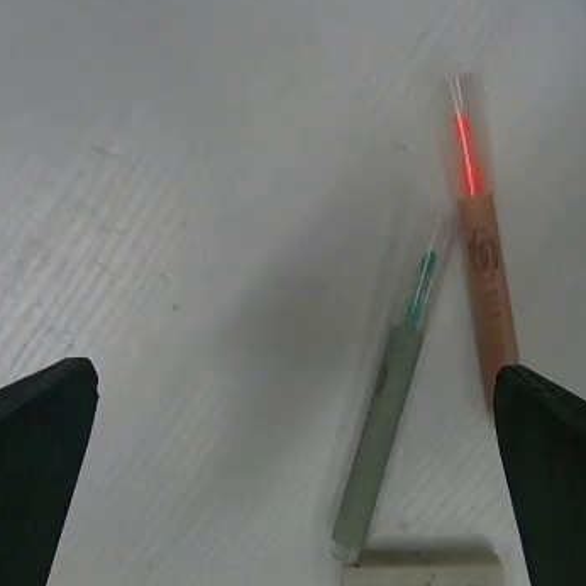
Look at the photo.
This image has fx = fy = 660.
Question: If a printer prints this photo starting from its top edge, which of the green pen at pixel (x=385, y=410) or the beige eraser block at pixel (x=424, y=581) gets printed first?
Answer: the green pen

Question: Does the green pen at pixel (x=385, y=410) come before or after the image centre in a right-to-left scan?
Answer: before

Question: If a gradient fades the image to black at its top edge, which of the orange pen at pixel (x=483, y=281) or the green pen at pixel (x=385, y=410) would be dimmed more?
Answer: the orange pen

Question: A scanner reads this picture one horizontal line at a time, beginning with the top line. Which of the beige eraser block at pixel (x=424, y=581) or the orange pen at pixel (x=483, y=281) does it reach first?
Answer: the orange pen

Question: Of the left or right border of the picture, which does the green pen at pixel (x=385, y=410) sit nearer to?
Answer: right

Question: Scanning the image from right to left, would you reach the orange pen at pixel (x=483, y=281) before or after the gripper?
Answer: before

